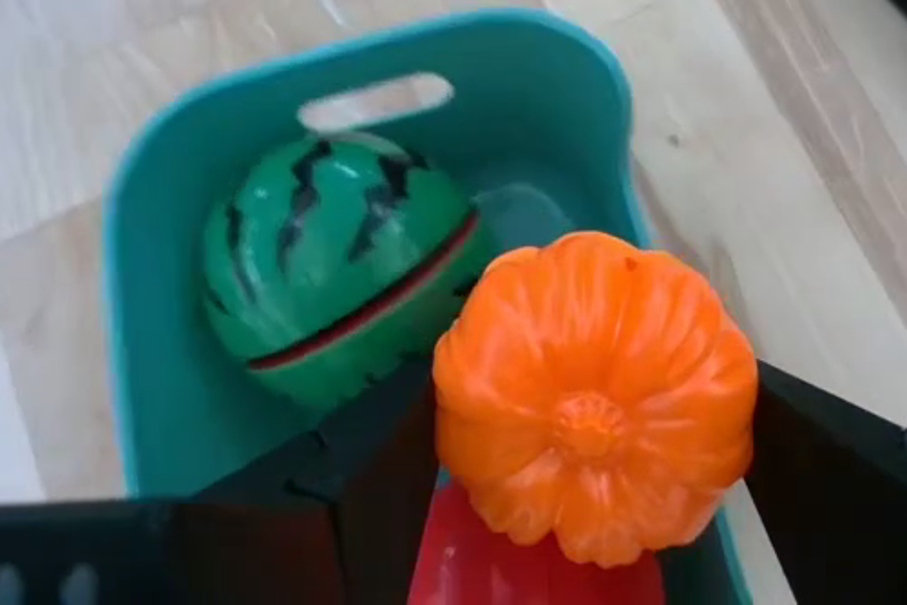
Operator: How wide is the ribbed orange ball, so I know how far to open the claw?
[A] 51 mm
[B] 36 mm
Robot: [A] 51 mm
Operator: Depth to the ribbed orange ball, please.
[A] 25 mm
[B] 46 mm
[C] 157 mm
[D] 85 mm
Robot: [D] 85 mm
